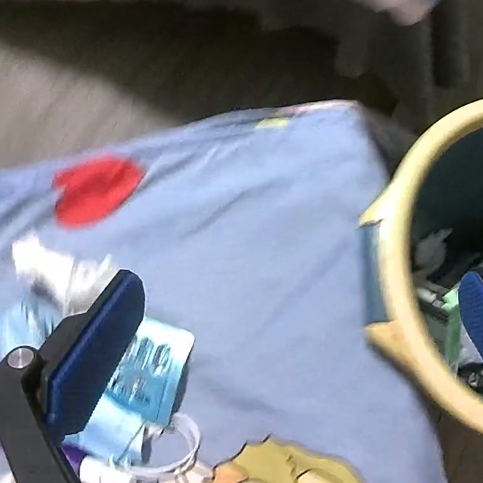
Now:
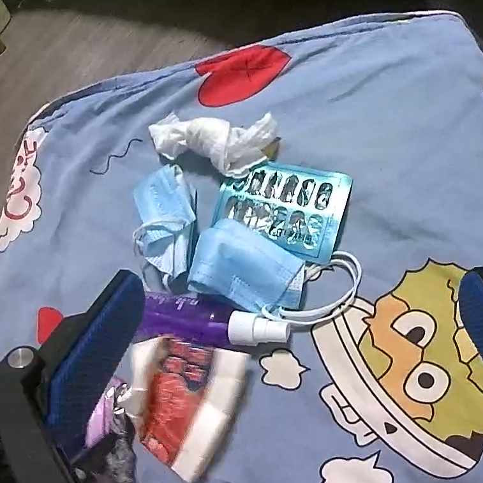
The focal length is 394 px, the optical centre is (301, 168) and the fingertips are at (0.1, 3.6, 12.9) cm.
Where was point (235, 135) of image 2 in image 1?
[78, 278]
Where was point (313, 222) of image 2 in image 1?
[151, 384]
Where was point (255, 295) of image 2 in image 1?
[102, 445]
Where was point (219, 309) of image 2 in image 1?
[72, 452]
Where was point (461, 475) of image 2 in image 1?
out of view
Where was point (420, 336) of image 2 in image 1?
out of view
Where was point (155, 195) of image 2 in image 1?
[10, 330]
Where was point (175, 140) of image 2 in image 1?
[28, 271]
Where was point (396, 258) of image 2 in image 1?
[236, 429]
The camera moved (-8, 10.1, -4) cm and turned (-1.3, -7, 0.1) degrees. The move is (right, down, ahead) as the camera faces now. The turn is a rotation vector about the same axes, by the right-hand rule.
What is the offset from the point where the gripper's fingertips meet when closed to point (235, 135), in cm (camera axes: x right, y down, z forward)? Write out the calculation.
Same point in image 1: (78, 278)
Lens distortion: too large to triangulate
Depth by eye ≈ 30.3 cm
Right of the camera = (x - centre x) · depth / focal length = (235 - 301) · 30.3 / 394 = -5.1 cm
Down from the camera = (y - centre y) · depth / focal length = (135 - 168) · 30.3 / 394 = -2.5 cm
From the fingertips = (right, down, depth) - fingertips = (-5.1, -2.5, 30.3) - (0.1, 3.6, 12.9) = (-5.2, -6.1, 17.4) cm
Between the fingers? no
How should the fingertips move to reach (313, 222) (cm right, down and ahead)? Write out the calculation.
Same point in image 1: (151, 384)
Lens distortion: too large to triangulate
Depth by eye ≈ 27.3 cm
Right of the camera = (x - centre x) · depth / focal length = (313 - 301) · 27.3 / 394 = 0.8 cm
Down from the camera = (y - centre y) · depth / focal length = (222 - 168) · 27.3 / 394 = 3.7 cm
From the fingertips = (right, down, depth) - fingertips = (0.8, 3.7, 27.3) - (0.1, 3.6, 12.9) = (0.7, 0.1, 14.4) cm
Between the fingers? no
